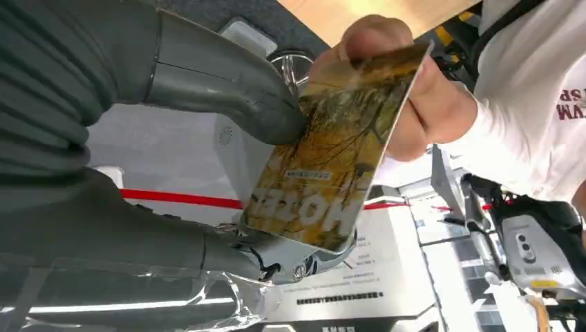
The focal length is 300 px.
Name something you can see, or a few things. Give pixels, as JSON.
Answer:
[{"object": "hotel key card", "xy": [332, 145]}]

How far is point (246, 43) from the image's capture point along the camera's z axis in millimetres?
1471

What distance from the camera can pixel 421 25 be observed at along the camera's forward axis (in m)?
0.518

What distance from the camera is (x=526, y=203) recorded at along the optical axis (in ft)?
4.916

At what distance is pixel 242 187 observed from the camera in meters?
1.206

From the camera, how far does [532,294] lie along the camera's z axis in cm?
140.2

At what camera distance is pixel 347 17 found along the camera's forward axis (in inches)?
18.67
